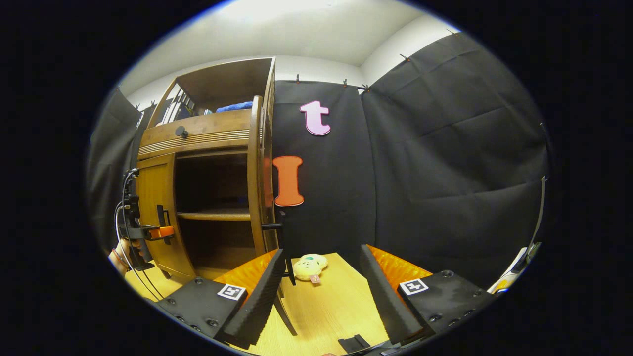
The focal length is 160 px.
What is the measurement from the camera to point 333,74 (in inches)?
68.91

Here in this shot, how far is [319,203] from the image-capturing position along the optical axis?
91.3 centimetres

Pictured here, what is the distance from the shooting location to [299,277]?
0.580 meters

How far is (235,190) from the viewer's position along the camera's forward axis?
28.15 inches

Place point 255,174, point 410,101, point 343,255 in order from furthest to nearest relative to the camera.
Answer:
point 343,255 → point 410,101 → point 255,174

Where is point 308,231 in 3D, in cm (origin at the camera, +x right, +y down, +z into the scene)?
(-5.2, 32.6, 88.9)

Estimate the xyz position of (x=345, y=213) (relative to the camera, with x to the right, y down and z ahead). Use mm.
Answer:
(168, 216, 937)

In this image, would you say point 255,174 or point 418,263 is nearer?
point 255,174

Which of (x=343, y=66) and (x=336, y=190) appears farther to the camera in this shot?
(x=343, y=66)

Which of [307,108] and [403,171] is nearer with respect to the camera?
[403,171]

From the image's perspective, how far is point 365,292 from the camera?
428 millimetres

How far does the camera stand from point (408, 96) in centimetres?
70.3

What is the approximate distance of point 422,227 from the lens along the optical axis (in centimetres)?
64.6

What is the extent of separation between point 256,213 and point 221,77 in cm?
88.1

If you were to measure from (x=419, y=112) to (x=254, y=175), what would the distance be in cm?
90.0

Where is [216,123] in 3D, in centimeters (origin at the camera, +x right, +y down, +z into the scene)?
(-32.9, -21.6, 40.8)

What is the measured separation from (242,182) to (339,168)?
0.566 metres

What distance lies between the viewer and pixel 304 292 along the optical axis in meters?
0.474

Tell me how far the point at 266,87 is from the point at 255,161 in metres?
0.502

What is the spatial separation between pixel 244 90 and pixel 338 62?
2.083 meters

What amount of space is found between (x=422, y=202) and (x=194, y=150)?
0.984 meters

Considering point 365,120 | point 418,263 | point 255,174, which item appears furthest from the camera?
point 365,120

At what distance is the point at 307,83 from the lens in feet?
3.239
